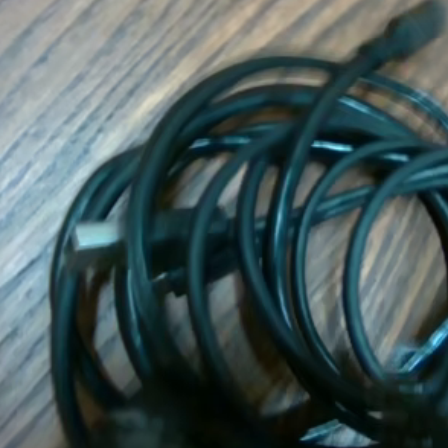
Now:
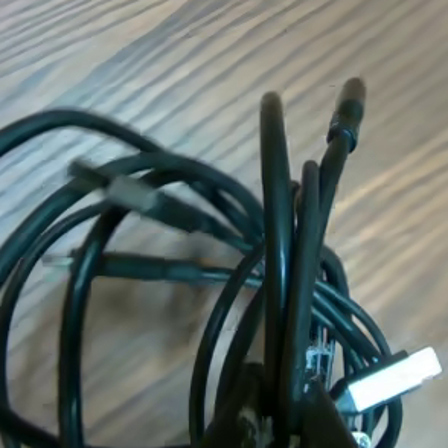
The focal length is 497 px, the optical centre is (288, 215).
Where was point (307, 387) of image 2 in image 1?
on the gripper
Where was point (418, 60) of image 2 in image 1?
out of view
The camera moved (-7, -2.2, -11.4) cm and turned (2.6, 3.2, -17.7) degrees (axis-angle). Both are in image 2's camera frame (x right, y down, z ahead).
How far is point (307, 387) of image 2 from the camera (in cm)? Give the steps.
In image 1: it moves with the camera, so can't triangulate
Depth ≈ 8.1 cm
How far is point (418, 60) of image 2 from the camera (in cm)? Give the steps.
In image 1: out of view, so can't triangulate
Depth ≈ 26.9 cm
